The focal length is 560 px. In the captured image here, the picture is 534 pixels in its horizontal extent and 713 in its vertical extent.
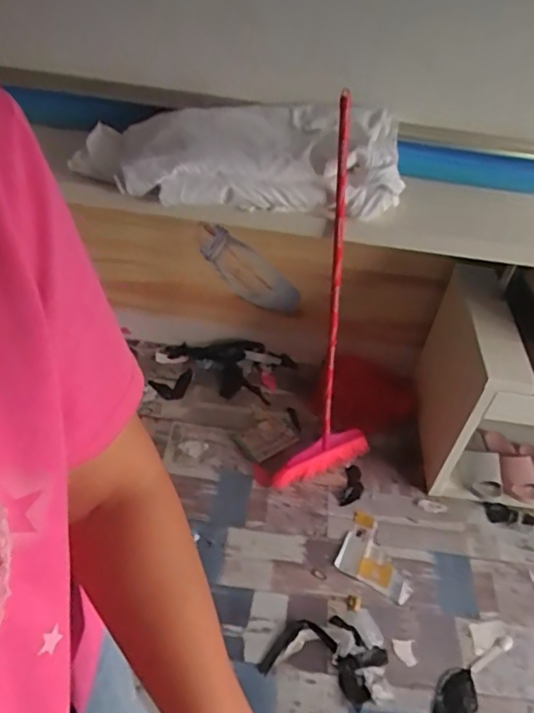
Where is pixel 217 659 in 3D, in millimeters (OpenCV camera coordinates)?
(-35, 211, 391)

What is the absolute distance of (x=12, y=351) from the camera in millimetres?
242

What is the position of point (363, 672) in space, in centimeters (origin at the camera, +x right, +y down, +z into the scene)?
(22.1, 72.1, 128.0)

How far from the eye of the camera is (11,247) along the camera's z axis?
233 millimetres

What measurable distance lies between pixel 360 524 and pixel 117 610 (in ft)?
4.159

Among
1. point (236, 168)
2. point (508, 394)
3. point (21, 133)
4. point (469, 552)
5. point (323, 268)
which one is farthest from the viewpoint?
point (323, 268)

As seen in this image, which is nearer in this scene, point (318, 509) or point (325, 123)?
point (325, 123)

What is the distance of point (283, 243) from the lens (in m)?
1.680

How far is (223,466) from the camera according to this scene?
168.6cm

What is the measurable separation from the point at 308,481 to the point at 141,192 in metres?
0.929

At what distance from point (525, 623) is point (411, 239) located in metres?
0.998

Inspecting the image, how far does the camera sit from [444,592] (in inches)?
56.75

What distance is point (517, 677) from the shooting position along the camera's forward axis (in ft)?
4.304

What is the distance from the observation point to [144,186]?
49.72 inches

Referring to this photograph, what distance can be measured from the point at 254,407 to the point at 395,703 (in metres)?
0.904

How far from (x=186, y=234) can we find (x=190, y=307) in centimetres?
27.3

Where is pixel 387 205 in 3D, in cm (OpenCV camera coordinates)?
(27.7, -34.5, 128.8)

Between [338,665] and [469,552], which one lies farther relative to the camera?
[469,552]

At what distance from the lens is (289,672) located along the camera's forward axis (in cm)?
127.4

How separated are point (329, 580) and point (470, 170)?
1130mm

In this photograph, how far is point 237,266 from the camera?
179.7 centimetres

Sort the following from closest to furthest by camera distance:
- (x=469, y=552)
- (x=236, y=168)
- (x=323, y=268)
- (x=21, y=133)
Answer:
(x=21, y=133)
(x=236, y=168)
(x=469, y=552)
(x=323, y=268)

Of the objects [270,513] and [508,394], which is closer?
[508,394]
